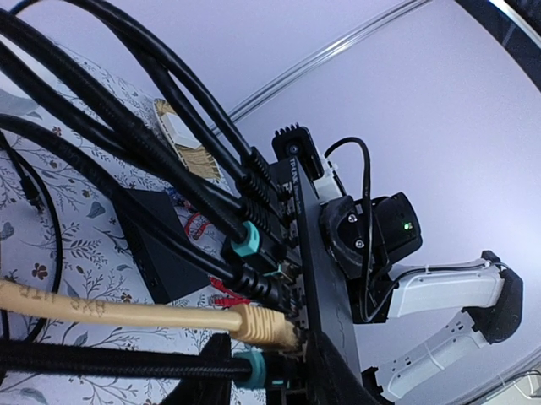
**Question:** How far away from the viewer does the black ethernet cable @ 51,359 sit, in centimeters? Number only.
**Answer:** 3.7

